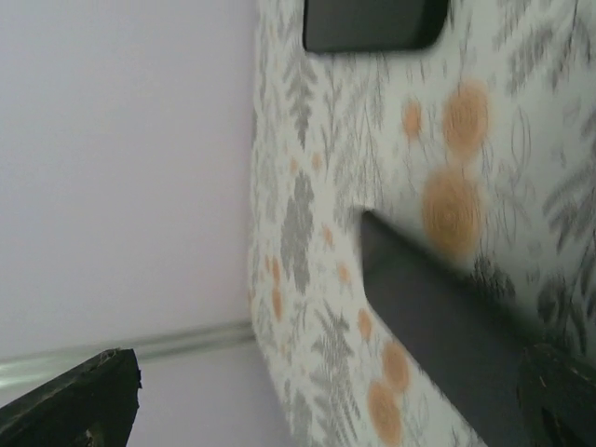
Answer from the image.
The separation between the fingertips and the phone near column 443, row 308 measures 9.5cm.
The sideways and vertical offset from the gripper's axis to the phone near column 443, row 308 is 5.1cm to the right and 3.6cm down.
